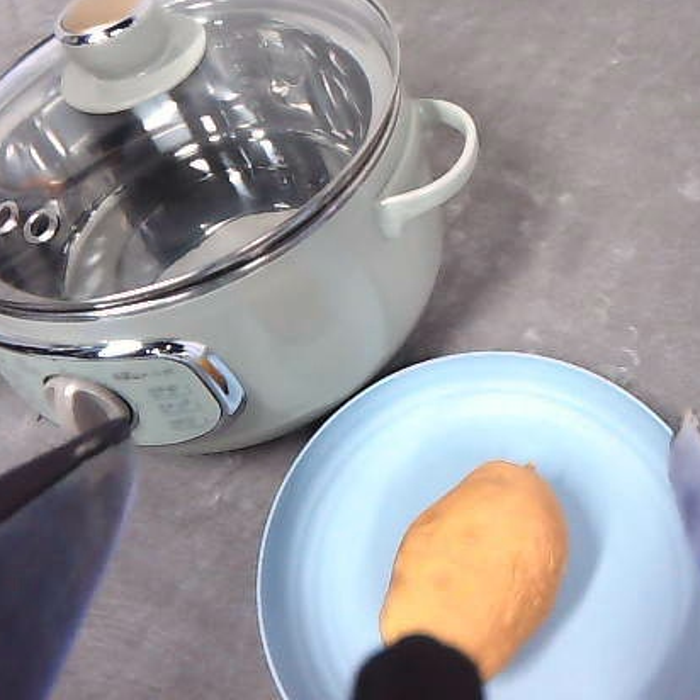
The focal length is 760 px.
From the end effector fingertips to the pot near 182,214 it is 37.0 cm.
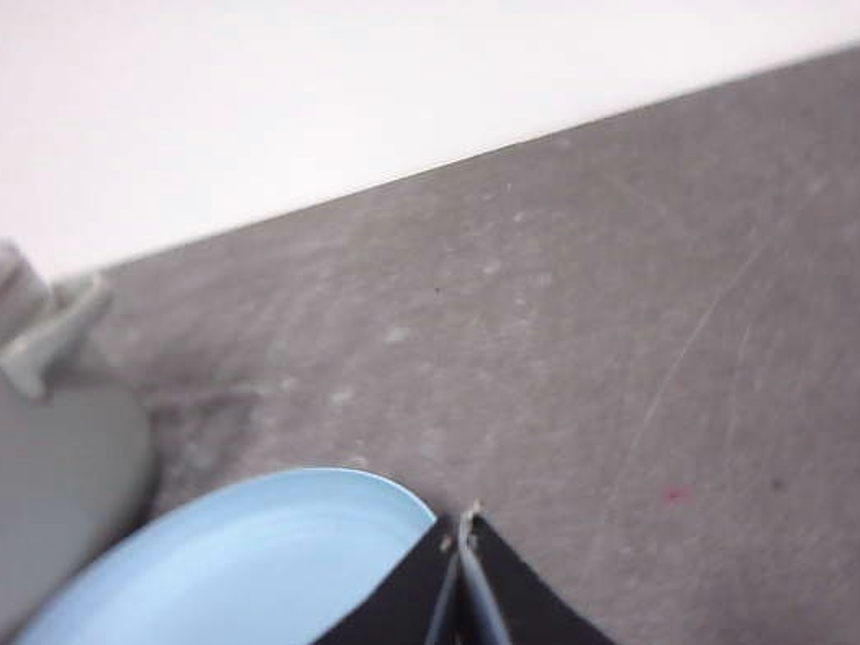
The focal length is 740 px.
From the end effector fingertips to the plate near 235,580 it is 22.7 cm.
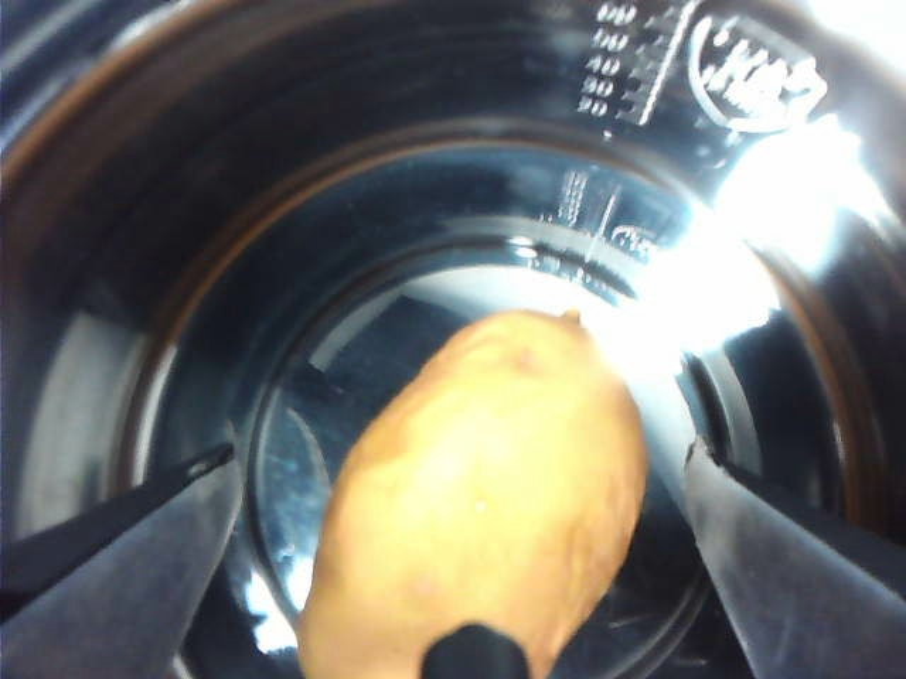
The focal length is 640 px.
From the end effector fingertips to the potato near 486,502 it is 2.8 cm.
